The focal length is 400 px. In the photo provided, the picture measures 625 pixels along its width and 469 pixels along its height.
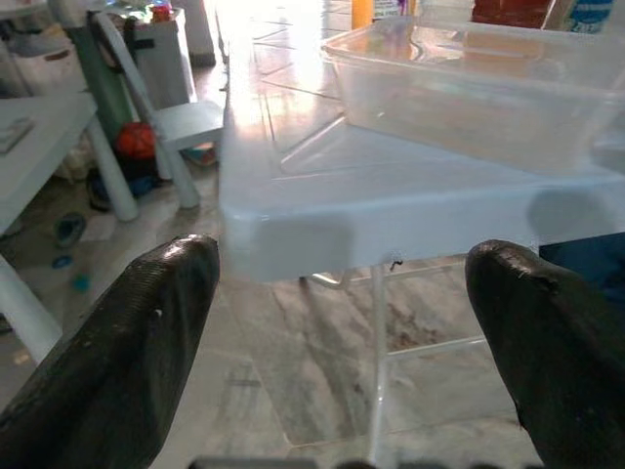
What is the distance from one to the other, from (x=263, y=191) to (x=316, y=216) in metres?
0.034

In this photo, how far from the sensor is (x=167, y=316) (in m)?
0.070

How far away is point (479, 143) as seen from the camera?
23.7 cm

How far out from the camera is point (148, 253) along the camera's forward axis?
3.16 inches

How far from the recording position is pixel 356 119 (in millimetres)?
266

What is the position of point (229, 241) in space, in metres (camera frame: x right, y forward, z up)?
(-0.044, 0.200, -0.003)

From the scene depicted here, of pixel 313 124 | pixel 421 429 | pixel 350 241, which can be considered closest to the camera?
pixel 350 241

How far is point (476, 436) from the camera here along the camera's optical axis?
0.801 m

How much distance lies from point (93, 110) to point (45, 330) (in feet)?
2.118

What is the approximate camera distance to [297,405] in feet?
2.776

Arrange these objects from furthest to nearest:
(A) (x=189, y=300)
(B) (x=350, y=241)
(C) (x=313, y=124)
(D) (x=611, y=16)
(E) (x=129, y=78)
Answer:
(E) (x=129, y=78)
(D) (x=611, y=16)
(C) (x=313, y=124)
(B) (x=350, y=241)
(A) (x=189, y=300)

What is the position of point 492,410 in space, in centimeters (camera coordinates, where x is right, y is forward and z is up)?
(38.2, 83.3, -37.6)

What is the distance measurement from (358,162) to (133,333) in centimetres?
18.4

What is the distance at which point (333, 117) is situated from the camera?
0.912 ft

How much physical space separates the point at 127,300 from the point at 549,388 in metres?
0.074

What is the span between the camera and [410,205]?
19.8 centimetres

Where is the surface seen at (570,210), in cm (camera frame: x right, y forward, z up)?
(14.3, 21.5, 1.4)

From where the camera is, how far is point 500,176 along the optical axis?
21.0 centimetres

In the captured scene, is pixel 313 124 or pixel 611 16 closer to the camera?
pixel 313 124

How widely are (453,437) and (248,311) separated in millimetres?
558

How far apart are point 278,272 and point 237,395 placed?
2.475ft

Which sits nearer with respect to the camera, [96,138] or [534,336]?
[534,336]

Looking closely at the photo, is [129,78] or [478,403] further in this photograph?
[129,78]
